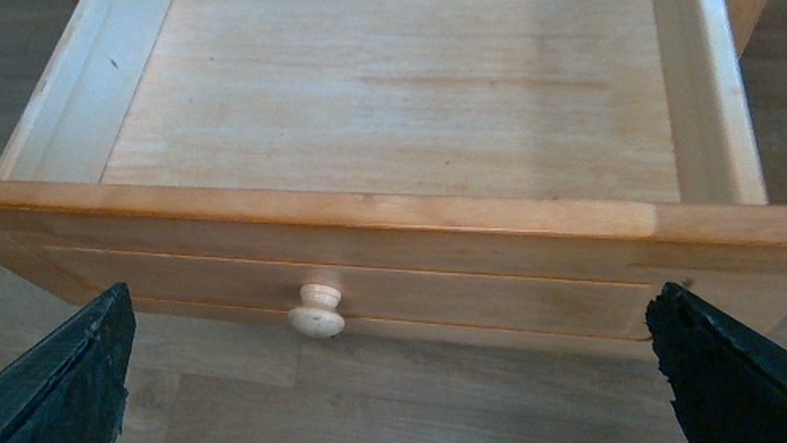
As the camera sees it, how much left or right, up or down, and forward or back does the round wooden knob at pixel (316,319) need to travel to get to the drawer at pixel (440,94)? (in inches) No need to be exact. Positive means left and down and forward. [-3, -4, 4]
I need to know whether the round wooden knob is narrow enough for fingers that open to 0.3 in. Is it? Reply YES or NO. NO
